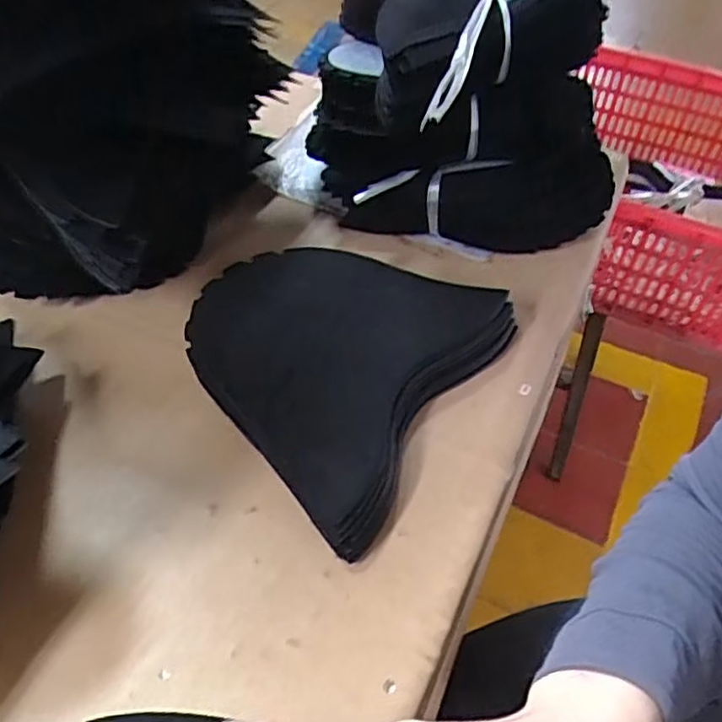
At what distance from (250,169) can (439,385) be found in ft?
1.054

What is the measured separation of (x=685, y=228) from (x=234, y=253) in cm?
52.8

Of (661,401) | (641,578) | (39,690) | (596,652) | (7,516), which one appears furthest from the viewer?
(661,401)

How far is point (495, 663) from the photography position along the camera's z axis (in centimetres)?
54.6

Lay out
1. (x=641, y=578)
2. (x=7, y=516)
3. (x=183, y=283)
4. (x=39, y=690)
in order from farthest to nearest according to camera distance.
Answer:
1. (x=183, y=283)
2. (x=7, y=516)
3. (x=39, y=690)
4. (x=641, y=578)

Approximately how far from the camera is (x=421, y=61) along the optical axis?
459mm

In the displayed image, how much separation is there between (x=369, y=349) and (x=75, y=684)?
0.982ft

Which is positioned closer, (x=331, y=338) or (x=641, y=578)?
(x=641, y=578)

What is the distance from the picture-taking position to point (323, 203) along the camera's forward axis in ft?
2.226

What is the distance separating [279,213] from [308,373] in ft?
0.834

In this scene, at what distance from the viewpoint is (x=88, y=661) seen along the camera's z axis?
1.349ft

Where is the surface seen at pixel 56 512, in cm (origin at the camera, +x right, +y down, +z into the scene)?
(-21.9, 10.9, 47.3)

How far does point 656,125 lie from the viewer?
41.90 inches

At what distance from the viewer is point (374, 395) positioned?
19.67 inches

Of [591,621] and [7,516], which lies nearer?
[591,621]

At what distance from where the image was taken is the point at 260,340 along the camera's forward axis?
52.1 centimetres

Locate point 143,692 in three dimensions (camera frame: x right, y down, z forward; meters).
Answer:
(-0.132, 0.201, 0.399)

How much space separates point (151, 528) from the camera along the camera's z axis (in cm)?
46.7

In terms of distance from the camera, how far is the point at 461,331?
53.9 centimetres

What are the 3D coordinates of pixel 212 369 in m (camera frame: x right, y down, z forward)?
(-0.115, 0.006, 0.513)

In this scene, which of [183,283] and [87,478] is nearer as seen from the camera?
[87,478]

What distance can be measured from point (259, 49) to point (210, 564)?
1.354 feet

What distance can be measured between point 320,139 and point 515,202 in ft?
0.648
